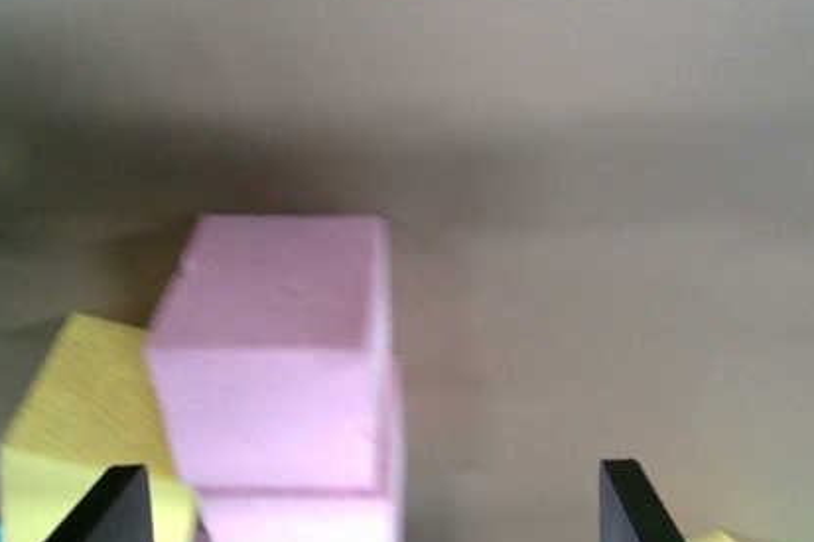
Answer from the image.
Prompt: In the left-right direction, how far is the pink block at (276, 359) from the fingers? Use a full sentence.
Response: Taken left-right from the claw, the pink block at (276, 359) is located 2.9 cm left.

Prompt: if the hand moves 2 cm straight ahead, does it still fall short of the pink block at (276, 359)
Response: Yes

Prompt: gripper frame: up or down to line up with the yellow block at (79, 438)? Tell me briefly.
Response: Go down.

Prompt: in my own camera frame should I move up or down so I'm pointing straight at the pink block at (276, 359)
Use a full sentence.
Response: The gripper, to aim squarely at the pink block at (276, 359), must move in the image up.

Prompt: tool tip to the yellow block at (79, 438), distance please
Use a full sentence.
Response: The distance from the fingertips to the yellow block at (79, 438) is 12.0 cm.

